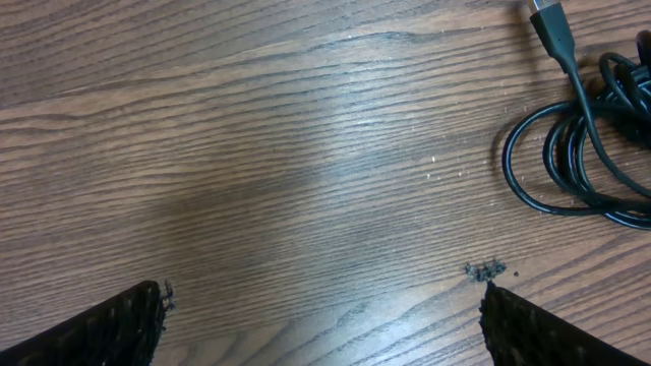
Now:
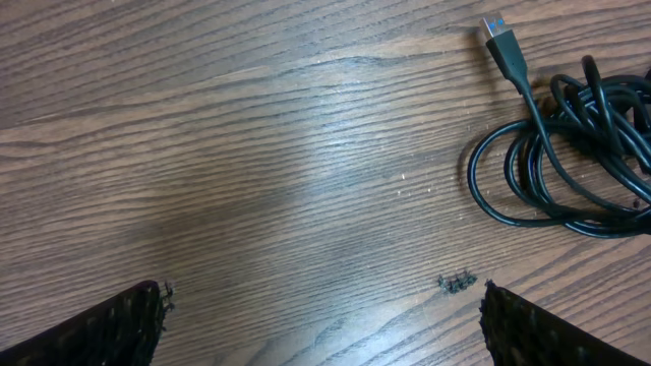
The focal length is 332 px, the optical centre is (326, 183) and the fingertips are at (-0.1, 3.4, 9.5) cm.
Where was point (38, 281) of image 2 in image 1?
[69, 251]
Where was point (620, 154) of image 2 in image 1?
out of view
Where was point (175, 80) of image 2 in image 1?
[203, 54]
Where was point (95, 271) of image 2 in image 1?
[122, 245]
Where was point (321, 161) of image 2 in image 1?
[349, 140]
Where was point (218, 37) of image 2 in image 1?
[247, 9]
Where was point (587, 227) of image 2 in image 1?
[629, 218]
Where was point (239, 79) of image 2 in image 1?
[267, 54]
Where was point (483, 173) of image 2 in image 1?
[519, 158]
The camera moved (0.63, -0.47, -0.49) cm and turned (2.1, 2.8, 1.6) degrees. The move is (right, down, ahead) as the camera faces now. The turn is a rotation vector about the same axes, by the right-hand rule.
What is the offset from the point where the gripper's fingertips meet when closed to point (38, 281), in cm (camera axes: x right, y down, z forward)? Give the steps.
Match in image 1: (69, 251)
Lens distortion: small
Corrected for the turn = (69, 251) rotated by (-2.1, -2.8, -1.6) degrees = (42, 275)
Disparity in y = 275 − 281 = -6 px, too small to triangulate
Estimated depth ≈ 18.9 cm
Right of the camera ≈ -16.7 cm
Down from the camera ≈ 5.6 cm
Offset = (right, down, depth) − fingertips = (-16.7, 5.6, 18.9) − (-0.1, 3.4, 9.5) = (-16.6, 2.2, 9.4) cm
Between the fingers? no
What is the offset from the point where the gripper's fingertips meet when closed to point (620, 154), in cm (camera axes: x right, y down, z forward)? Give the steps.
Match in image 1: out of view, so can't triangulate
Estimated depth ≈ 18.7 cm
Right of the camera ≈ 16.8 cm
Down from the camera ≈ -1.7 cm
Offset = (right, down, depth) − fingertips = (16.8, -1.7, 18.7) − (-0.1, 3.4, 9.5) = (16.9, -5.1, 9.2) cm
Between the fingers? no
